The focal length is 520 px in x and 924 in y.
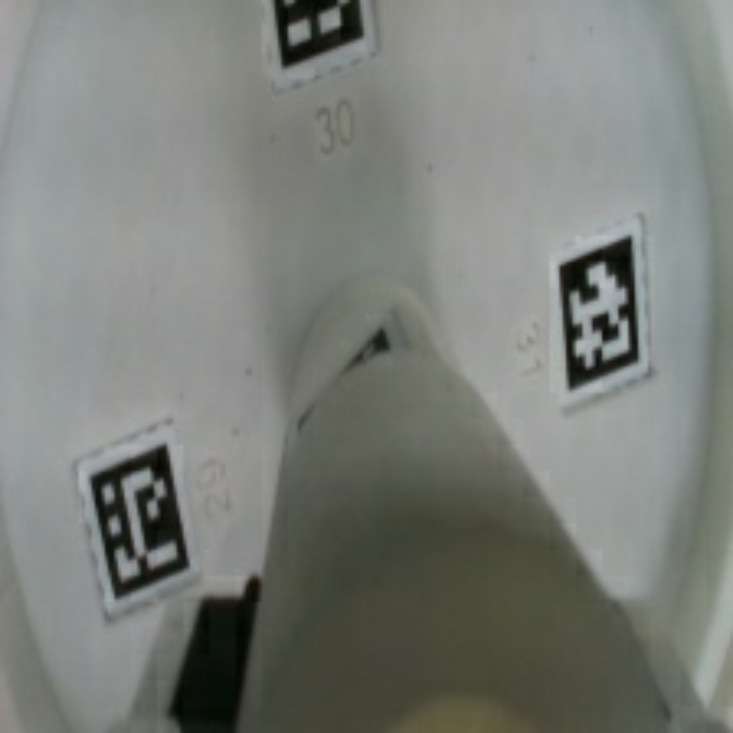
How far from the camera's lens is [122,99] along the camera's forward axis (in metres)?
0.12

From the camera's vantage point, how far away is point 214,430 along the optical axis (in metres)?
0.14

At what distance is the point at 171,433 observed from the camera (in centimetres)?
13.5

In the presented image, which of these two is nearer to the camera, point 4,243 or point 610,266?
point 4,243

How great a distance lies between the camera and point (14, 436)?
12.8 cm

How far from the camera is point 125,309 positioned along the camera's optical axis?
12.9 centimetres

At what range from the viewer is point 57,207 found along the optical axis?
0.12m

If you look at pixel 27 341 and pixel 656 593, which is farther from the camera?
pixel 656 593

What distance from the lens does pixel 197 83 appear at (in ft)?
0.41

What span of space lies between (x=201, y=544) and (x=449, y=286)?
7.8 centimetres

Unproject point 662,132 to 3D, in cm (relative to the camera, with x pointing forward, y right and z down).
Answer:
(14.2, 8.0, -3.5)

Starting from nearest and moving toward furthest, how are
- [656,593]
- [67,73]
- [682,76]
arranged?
[67,73] < [682,76] < [656,593]

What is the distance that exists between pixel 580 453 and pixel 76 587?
0.14m

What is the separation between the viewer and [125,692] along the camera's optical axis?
14.3 cm

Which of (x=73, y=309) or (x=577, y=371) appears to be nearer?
(x=73, y=309)

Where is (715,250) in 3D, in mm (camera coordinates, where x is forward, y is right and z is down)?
(150, 99, -18)

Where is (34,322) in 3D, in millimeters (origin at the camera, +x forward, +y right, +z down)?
(126, -82, -5)

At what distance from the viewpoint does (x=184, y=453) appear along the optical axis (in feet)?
0.45

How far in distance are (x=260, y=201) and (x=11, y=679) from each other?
0.09m

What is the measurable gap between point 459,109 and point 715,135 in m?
0.07

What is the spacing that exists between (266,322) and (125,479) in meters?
0.04

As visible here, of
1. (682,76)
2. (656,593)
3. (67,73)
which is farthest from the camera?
(656,593)

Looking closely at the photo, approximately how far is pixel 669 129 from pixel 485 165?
5.2cm
